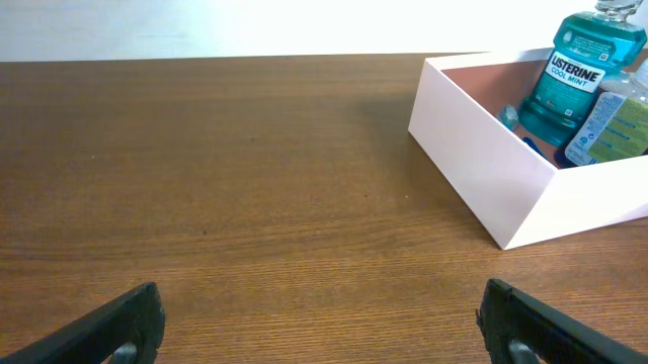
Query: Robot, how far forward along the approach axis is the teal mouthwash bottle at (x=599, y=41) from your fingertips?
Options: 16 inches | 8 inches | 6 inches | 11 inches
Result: 11 inches
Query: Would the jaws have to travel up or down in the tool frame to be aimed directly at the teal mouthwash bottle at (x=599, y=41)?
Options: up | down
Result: up
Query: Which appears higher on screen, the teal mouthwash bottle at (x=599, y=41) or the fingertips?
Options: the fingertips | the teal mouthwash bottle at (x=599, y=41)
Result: the teal mouthwash bottle at (x=599, y=41)
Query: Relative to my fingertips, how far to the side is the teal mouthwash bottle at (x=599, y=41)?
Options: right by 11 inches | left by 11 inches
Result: right by 11 inches
